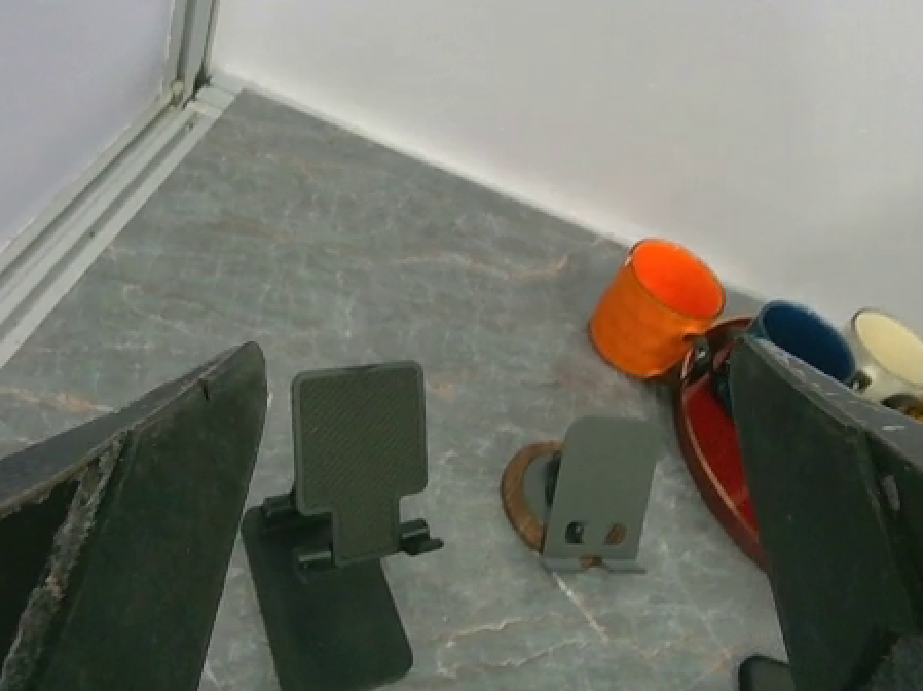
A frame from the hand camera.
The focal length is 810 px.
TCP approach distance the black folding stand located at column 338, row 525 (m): 0.07
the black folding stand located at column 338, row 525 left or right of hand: left
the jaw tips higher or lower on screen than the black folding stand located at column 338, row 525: higher
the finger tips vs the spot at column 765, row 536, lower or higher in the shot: higher
